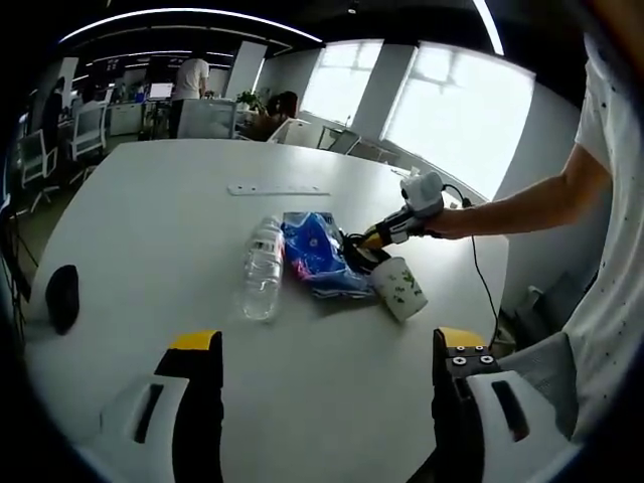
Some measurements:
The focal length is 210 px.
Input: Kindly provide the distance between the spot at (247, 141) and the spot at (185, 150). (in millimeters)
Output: 363 millimeters
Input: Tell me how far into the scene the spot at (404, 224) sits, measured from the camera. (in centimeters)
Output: 39.2 centimeters
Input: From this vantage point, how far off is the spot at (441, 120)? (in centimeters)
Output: 207.7 centimeters
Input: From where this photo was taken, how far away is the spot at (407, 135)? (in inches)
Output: 98.3 inches
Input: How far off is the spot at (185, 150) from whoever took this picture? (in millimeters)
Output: 601 millimeters
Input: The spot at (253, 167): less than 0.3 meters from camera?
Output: No
